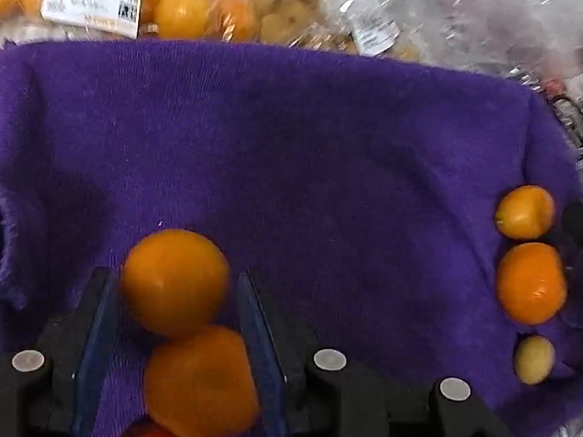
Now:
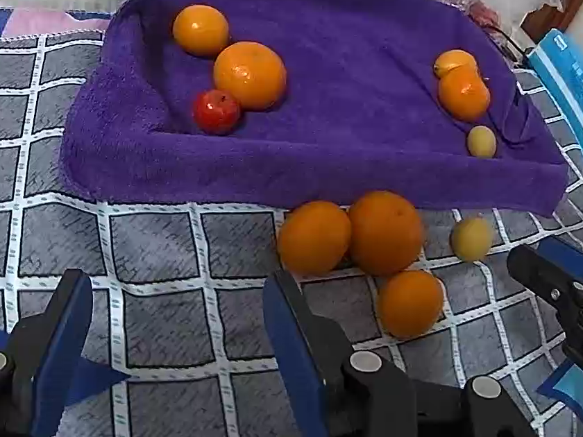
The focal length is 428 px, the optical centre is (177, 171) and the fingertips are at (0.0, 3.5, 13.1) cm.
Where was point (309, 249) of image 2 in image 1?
out of view
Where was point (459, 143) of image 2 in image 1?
[508, 359]
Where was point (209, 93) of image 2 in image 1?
out of view
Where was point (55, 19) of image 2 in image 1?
out of view
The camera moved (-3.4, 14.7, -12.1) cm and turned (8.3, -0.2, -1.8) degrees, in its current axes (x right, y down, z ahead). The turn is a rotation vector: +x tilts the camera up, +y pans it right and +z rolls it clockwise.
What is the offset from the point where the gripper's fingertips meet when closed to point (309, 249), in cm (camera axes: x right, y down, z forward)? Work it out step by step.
In image 1: out of view, so can't triangulate
Depth by eye ≈ 17.6 cm
Right of the camera ≈ 5.7 cm
Down from the camera ≈ 3.3 cm
From the fingertips = (right, down, depth) - fingertips = (5.7, 3.3, 17.6) - (0.0, 3.5, 13.1) = (5.7, -0.2, 4.5) cm
If I closed now, would that point be between the fingertips? no
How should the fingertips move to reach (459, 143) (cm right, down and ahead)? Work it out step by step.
In image 1: (508, 359)
Lens distortion: too large to triangulate
Depth by eye ≈ 26.3 cm
Right of the camera ≈ 20.6 cm
Down from the camera ≈ -2.1 cm
From the fingertips = (right, down, depth) - fingertips = (20.6, -2.1, 26.3) - (0.0, 3.5, 13.1) = (20.6, -5.6, 13.2) cm
If I closed now, would that point be between the fingertips? no
